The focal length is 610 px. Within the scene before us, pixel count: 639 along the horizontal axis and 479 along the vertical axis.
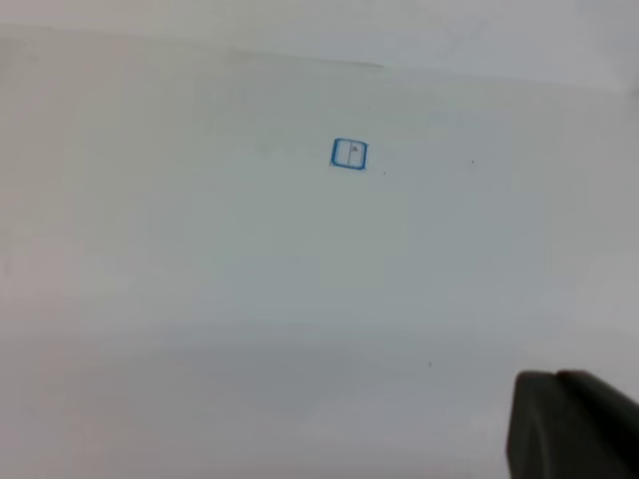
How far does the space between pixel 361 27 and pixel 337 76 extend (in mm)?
48

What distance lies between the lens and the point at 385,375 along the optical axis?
31.8 centimetres

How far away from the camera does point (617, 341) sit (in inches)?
14.34

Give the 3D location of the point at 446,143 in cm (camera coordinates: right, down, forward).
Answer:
(11.0, -9.2, 48.9)

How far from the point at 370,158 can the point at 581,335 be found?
7.54 inches

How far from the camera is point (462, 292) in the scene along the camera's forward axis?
372mm

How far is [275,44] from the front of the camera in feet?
1.78

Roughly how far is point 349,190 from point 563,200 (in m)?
0.17

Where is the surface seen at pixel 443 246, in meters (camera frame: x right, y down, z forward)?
(0.088, -0.007, 0.399)

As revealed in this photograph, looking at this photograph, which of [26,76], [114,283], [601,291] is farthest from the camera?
[26,76]

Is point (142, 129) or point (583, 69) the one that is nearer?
point (142, 129)

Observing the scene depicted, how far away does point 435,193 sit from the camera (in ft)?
1.44

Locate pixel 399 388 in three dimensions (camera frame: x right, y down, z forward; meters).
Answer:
(0.047, 0.068, 0.314)

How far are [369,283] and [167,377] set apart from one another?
132mm

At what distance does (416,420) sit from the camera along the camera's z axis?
302 millimetres

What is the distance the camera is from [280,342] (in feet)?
1.06

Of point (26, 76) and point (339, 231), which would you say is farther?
point (26, 76)

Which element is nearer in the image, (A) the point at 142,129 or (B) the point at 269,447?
(B) the point at 269,447

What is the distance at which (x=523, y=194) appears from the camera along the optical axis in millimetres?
456

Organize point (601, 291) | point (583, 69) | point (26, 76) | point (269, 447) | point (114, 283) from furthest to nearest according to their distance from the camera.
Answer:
point (583, 69) → point (26, 76) → point (601, 291) → point (114, 283) → point (269, 447)

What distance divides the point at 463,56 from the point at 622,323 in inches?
11.56

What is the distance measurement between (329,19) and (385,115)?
104 mm

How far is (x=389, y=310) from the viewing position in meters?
0.35
